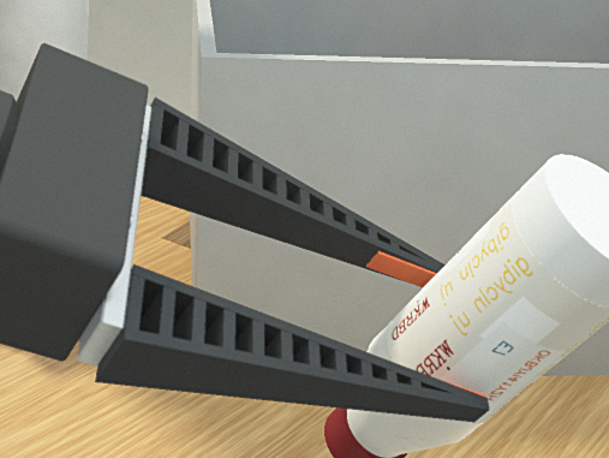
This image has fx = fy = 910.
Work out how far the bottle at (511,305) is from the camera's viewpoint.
Around 26.7cm
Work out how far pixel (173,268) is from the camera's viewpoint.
Around 73.2cm
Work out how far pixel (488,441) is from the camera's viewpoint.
Around 57.1cm
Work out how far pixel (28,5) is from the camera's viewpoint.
Around 51.6cm
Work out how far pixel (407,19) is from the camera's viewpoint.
Around 76.7cm
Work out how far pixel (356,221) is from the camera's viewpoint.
Around 31.0cm
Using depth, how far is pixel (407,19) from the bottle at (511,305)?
Around 53.8cm
